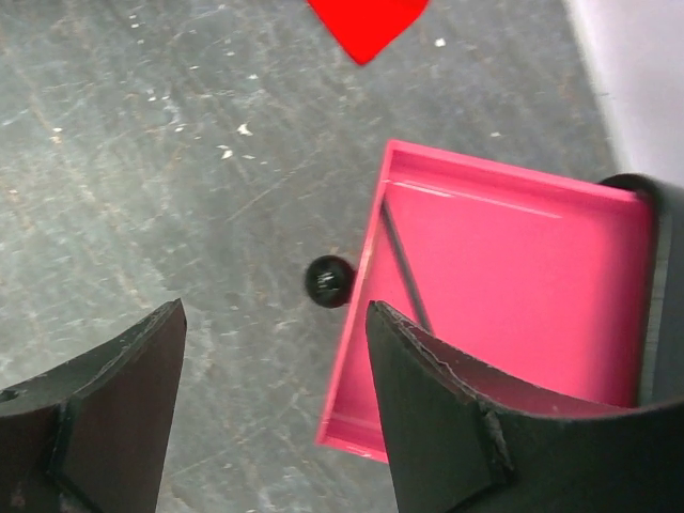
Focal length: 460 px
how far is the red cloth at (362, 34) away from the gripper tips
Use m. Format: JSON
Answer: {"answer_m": 0.335}
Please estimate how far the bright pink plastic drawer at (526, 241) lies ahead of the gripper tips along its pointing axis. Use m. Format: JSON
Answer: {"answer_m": 0.101}
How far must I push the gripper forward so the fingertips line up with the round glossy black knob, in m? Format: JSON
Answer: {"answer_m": 0.074}
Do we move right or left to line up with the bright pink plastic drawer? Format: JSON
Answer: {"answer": "right"}
